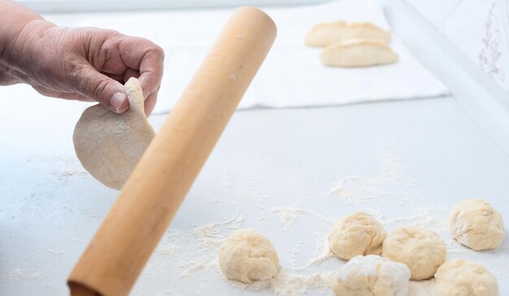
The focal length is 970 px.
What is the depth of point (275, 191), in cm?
87.8
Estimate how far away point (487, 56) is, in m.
1.01
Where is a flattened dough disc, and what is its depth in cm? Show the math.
Location: (113, 138)
Opposite edges: (95, 177), (139, 81)
Size in the image = sqrt((139 - 95)^2 + (177 - 81)^2) = 106 px
Real size: about 8.5 cm
Depth = focal length * real size / size in the image = 970 * 8.5 / 106 = 77.8 cm
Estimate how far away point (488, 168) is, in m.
0.91
